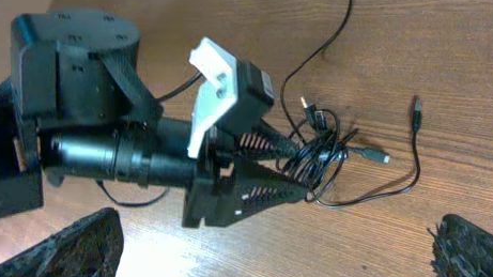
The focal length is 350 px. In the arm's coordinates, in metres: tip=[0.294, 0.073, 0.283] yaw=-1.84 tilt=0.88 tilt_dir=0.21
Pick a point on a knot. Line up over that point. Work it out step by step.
Knot: at (320, 155)
Where the gripper would land: (430, 222)
Error right in the picture ≈ -0.101 m
Error up in the picture ≈ 0.069 m
Picture right, in the arm's axes = (cos(yaw), sin(yaw)) = (cos(-1.84), sin(-1.84)) = (-0.266, -0.964)
Picture up, in the arm's axes = (-sin(yaw), cos(yaw)) = (0.964, -0.266)
Move = error right × picture right + error up × picture up = -0.101 × (-0.266, -0.964) + 0.069 × (0.964, -0.266) = (0.093, 0.079) m
New position = tip + move = (0.294, 0.073) + (0.093, 0.079) = (0.387, 0.152) m
Distance to move = √(0.093² + 0.079²) = 0.122 m
Lined up before moving (within 0.02 m)? 0.122 ≥ 0.02, so no
